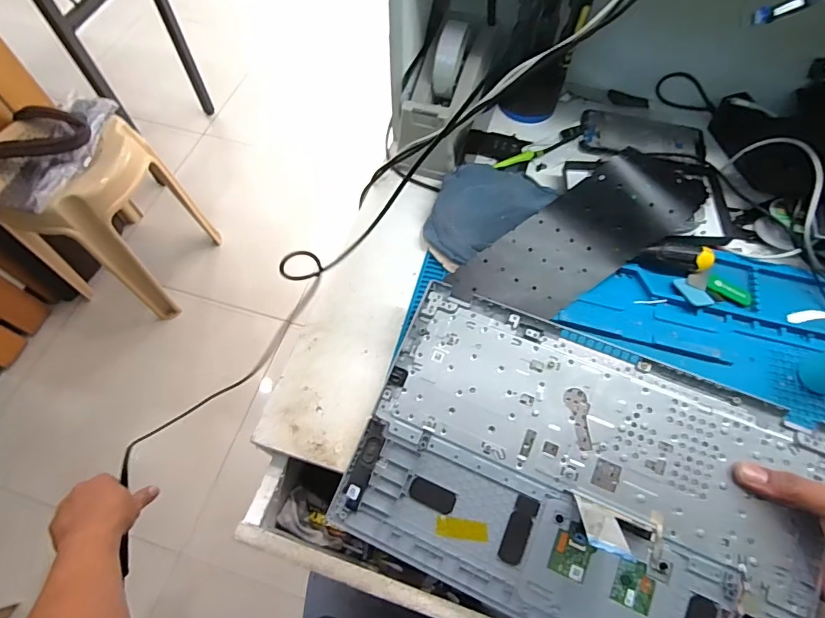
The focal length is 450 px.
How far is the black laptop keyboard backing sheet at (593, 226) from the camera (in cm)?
48.0
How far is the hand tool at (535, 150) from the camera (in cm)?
57.3
